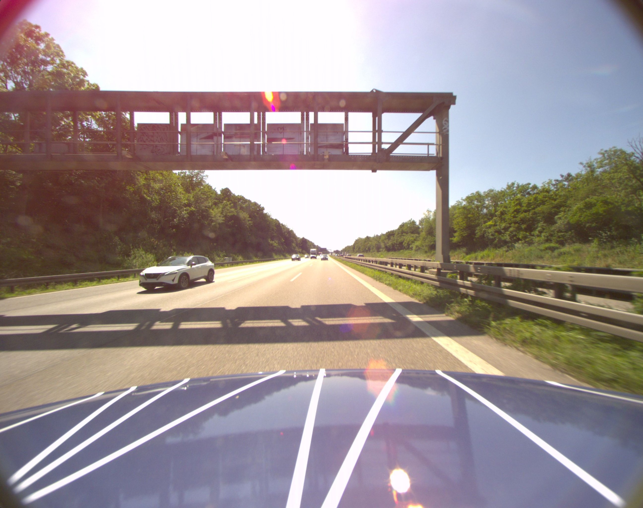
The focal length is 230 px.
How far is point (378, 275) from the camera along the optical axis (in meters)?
13.7

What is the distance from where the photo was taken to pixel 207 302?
325 inches

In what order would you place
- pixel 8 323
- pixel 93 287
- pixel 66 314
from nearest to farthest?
pixel 8 323, pixel 66 314, pixel 93 287

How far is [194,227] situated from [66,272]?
2125cm

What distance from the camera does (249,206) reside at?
6692 centimetres

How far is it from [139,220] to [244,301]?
113ft

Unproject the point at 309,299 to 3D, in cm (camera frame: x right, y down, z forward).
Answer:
(-47, 157, 830)

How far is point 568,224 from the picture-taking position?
90.8 feet

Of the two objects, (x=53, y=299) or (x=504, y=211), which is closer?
(x=53, y=299)

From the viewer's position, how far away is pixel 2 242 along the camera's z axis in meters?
14.7

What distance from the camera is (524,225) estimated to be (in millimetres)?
33870

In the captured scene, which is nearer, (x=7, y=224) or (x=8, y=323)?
(x=8, y=323)

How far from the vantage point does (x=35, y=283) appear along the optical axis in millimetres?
10974

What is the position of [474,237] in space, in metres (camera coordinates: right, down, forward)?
(32.67, -4.02, 48.56)

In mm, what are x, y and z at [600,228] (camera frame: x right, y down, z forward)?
(32865, -3318, 26693)

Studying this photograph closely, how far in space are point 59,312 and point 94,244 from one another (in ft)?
58.8

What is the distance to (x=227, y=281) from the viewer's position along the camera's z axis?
48.7ft

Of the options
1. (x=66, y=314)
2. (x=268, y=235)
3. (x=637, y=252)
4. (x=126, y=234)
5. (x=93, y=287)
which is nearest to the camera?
(x=66, y=314)

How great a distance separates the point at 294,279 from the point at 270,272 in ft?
22.7

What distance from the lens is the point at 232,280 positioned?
609 inches

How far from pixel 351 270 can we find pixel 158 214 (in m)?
31.6

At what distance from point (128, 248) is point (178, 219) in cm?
1307

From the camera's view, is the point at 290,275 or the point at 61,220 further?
the point at 61,220
